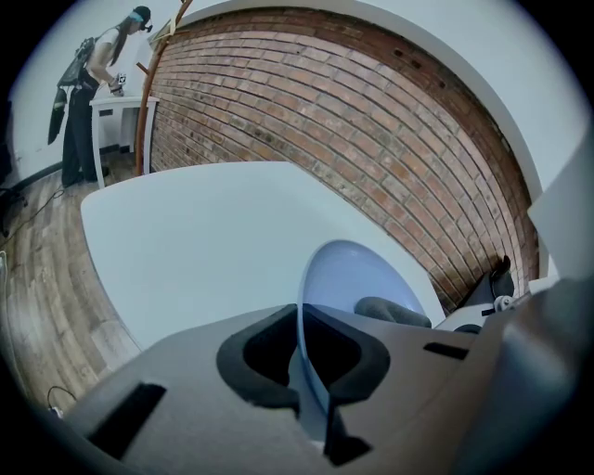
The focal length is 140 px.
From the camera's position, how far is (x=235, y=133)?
0.561m

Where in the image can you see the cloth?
(390, 311)

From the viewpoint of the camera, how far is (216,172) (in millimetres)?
223

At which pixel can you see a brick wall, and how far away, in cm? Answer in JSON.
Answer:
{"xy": [372, 121], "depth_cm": 37.7}

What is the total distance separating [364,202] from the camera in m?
0.517

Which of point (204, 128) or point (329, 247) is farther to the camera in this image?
point (204, 128)

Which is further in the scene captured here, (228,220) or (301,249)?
(301,249)

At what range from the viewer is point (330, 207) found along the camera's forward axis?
1.273 ft

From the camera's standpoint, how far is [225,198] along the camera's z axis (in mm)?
188

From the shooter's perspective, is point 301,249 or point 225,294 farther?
point 301,249

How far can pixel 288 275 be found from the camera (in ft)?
0.508

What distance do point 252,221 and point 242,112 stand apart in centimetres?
67.2

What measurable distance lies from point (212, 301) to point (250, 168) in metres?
0.303

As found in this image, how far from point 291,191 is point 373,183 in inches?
13.74

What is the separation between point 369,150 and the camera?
0.427m

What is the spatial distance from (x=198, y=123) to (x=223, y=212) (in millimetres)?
915

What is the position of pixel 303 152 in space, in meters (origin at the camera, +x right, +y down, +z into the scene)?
(0.024, -0.338, 0.513)

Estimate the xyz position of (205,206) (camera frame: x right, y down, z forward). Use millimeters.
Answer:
(-117, -39, 159)

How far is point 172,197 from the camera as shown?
137 millimetres
